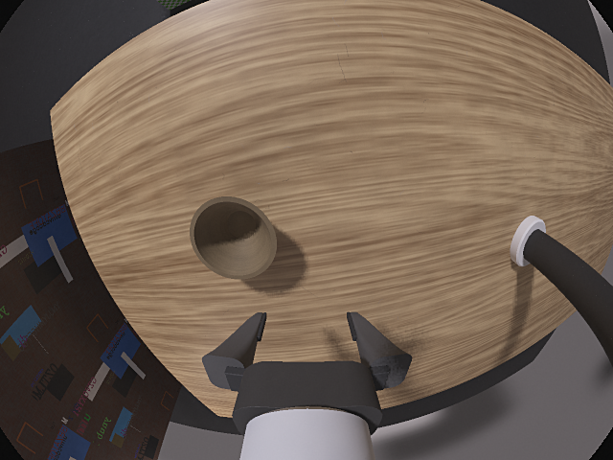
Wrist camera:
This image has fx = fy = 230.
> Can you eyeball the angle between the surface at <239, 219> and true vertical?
90°
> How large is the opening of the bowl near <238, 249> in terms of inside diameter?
3.1 in
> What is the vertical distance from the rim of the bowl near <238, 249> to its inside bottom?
1.6 in
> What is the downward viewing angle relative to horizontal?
66°
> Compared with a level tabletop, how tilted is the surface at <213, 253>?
62°
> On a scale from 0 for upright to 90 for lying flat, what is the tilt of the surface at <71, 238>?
0°
